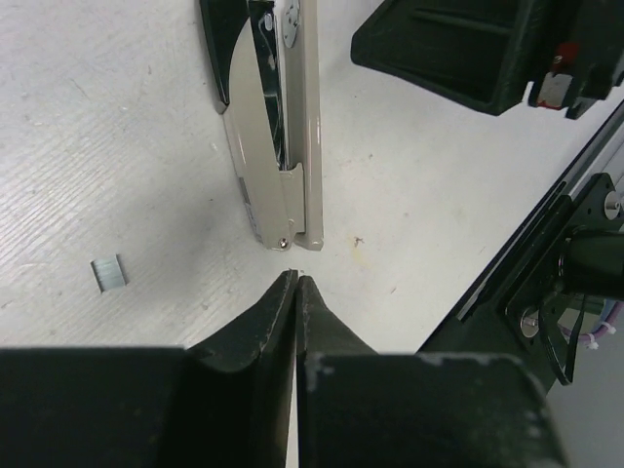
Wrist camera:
Would the point at (430, 245) be farther from the viewpoint than the point at (144, 343)?
a: No
b: Yes
Answer: b
depth from camera for the point at (203, 41)
a: 215 millimetres
b: 105 millimetres
c: 51 millimetres
Answer: a
camera to the point at (464, 155) distance pls
a: 309 millimetres
b: 649 millimetres
Answer: a
Give the depth of the point at (266, 253) relative to the camera.
a: 358 millimetres
b: 162 millimetres
c: 241 millimetres
Answer: c
What depth does the camera see the point at (448, 324) at?
a: 156 millimetres
b: 320 millimetres
Answer: b
